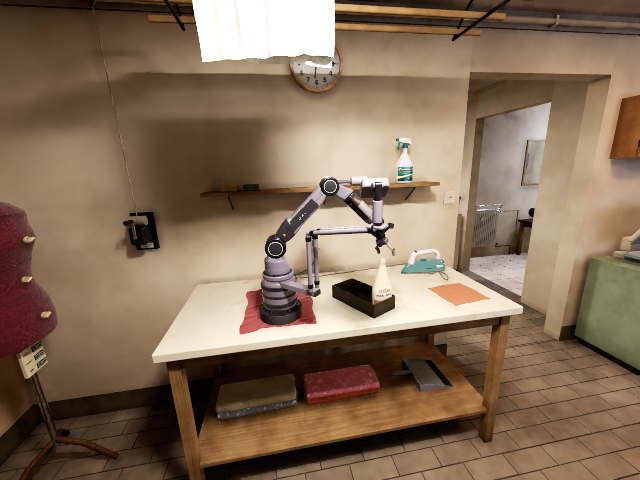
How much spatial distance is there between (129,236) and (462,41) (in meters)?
2.257

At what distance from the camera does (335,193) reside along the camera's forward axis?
3.917ft

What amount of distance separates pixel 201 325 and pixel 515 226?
508.1 cm

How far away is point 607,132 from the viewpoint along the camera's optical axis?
2006mm

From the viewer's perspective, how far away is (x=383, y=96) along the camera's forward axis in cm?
168.2

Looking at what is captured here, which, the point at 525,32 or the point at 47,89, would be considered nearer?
the point at 47,89

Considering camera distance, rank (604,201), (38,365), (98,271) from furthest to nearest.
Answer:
(604,201)
(98,271)
(38,365)

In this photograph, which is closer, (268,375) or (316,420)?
(316,420)

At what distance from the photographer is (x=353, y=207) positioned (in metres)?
1.242

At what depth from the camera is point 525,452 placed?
1496 millimetres

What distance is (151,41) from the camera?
1.424 m

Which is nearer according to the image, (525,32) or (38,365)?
(38,365)

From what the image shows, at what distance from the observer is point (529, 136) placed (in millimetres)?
4286

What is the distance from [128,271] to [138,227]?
1.110 feet

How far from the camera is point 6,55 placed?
1340 millimetres

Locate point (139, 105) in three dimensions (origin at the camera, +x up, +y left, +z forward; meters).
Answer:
(0.719, 0.965, 1.481)

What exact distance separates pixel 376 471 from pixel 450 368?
2.544 feet

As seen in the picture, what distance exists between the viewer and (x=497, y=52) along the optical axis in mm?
1736

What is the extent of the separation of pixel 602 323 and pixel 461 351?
107.5 centimetres

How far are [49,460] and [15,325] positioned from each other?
0.957 m

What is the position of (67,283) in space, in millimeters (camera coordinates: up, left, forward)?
(-256, 1486, 1630)

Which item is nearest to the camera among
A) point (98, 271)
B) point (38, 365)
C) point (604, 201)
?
point (38, 365)

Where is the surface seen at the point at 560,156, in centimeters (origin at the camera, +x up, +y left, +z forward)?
(77.2, -222.3, 256.0)
